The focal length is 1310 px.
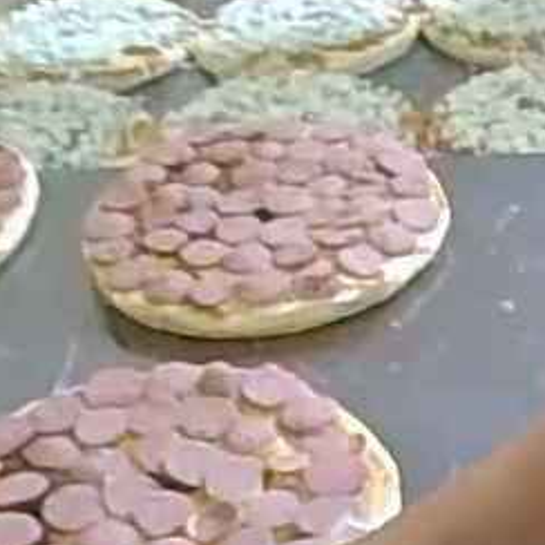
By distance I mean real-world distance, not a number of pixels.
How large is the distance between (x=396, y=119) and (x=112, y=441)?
1.616 ft

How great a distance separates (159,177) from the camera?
79.4 cm

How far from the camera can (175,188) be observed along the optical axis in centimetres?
78.4

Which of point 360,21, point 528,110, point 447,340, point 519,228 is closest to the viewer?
point 447,340

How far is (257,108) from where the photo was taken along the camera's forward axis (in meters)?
1.060

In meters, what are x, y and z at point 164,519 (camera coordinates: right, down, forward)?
(-0.045, 0.104, 0.558)

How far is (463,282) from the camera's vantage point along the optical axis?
0.716 m

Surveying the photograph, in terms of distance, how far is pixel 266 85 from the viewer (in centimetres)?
108.8

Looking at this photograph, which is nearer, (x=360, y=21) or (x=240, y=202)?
(x=240, y=202)

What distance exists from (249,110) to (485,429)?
50.4 cm

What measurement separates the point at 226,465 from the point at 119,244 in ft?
0.679

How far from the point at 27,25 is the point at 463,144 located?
0.513 m

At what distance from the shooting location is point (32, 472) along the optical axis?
1.936ft

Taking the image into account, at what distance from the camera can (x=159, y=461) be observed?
1.931 feet

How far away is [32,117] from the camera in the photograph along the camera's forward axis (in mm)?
1099

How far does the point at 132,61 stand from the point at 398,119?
291mm

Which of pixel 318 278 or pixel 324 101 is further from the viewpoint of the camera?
pixel 324 101

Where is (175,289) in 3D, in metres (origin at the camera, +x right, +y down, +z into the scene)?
(-0.051, 0.009, 0.702)

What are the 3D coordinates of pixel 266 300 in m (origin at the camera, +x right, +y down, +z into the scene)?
(-0.003, 0.014, 0.682)

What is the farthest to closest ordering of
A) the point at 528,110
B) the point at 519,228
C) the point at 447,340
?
the point at 528,110, the point at 519,228, the point at 447,340

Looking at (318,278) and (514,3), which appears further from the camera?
(514,3)

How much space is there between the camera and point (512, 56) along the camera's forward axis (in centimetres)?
114.0

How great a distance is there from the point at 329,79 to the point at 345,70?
0.030 meters
